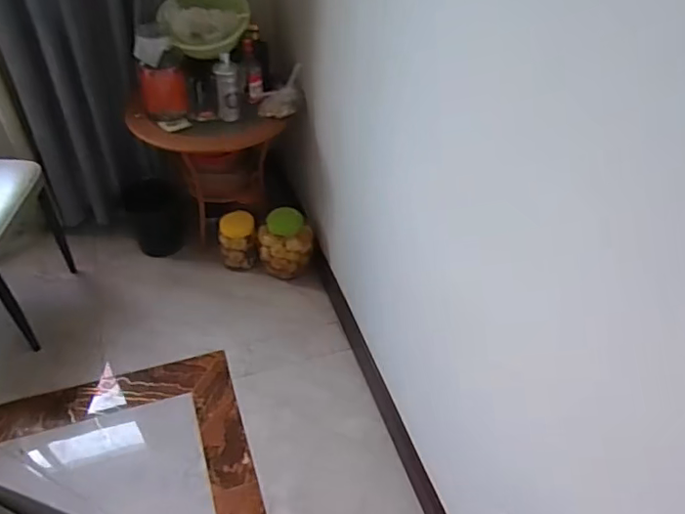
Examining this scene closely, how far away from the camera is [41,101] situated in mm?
1703

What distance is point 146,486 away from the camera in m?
1.418

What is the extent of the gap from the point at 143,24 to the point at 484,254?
1204 millimetres

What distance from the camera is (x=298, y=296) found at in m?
1.950

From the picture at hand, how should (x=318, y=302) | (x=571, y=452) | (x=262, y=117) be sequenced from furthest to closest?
(x=318, y=302), (x=262, y=117), (x=571, y=452)

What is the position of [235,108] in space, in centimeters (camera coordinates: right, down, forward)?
(-33.3, -46.0, 171.2)

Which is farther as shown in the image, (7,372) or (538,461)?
(7,372)

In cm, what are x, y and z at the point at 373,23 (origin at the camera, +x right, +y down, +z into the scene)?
(7.2, -54.5, 131.6)

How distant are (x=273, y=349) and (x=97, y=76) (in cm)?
105.0

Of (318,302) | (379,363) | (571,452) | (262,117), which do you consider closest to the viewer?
(571,452)

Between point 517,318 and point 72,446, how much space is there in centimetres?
126.4

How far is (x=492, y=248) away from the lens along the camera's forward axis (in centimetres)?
120.8

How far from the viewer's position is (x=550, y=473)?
1.101 meters

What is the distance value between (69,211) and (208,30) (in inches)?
32.86

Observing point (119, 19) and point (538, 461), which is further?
point (119, 19)

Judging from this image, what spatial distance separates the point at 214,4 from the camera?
67.34 inches

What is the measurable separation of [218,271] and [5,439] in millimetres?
863

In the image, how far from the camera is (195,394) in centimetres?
161.1

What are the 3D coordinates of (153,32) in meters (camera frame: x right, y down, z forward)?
(-0.557, -0.660, 1.612)

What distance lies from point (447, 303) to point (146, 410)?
94.2cm

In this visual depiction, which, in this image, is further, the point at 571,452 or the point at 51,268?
the point at 51,268

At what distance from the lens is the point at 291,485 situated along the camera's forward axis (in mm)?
1433

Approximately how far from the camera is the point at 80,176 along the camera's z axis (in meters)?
1.892
